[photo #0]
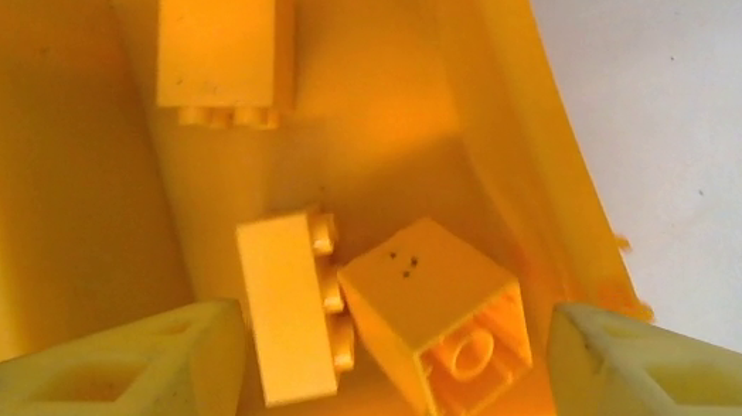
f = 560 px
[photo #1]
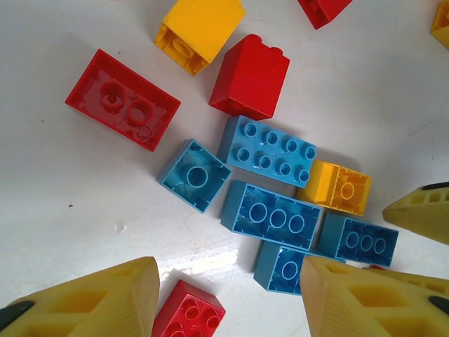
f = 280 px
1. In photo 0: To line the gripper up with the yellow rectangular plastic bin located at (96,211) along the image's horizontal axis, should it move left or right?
left
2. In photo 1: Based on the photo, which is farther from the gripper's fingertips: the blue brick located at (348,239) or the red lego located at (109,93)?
blue brick
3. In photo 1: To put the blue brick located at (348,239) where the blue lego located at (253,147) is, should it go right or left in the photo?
left
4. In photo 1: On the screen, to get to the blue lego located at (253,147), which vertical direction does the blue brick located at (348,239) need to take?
up
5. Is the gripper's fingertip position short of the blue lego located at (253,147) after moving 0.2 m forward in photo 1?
No.
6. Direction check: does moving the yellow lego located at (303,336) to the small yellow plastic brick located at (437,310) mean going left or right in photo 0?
right
